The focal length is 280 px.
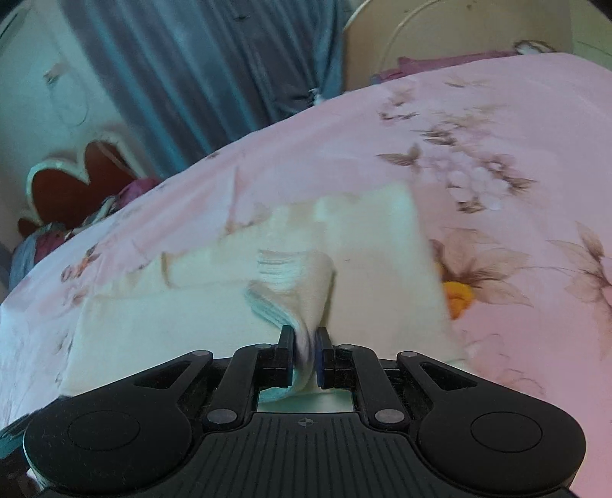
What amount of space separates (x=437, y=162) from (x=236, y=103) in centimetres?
133.5

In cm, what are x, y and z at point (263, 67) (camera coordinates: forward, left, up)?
(114.3, 21.0, 96.3)

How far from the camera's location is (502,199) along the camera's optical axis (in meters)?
0.20

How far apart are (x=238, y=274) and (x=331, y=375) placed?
0.16 meters

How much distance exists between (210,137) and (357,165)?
1353 mm

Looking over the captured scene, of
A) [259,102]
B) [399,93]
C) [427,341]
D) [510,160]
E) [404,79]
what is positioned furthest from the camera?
[259,102]

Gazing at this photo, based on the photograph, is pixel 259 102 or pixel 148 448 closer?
pixel 148 448

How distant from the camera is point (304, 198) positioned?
0.28 metres

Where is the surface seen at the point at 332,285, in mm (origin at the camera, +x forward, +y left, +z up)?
(183, -17, -13)

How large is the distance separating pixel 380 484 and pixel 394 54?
1.68 metres

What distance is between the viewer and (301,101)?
1.31 m

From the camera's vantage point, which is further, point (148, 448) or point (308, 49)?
point (308, 49)

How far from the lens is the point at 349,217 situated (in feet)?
0.77

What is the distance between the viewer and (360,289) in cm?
18.1

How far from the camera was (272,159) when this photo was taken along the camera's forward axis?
35.6 cm

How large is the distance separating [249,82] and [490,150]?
4.338ft

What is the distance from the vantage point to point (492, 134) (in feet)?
0.81

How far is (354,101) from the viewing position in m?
0.39

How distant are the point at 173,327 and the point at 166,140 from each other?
4.776 ft

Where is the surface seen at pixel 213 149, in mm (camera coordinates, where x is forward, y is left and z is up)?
(1414, 507, 634)

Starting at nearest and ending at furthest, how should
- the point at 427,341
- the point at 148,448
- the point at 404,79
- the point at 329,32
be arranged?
the point at 148,448
the point at 427,341
the point at 404,79
the point at 329,32

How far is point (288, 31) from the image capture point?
1.05 meters

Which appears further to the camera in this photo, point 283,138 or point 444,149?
point 283,138
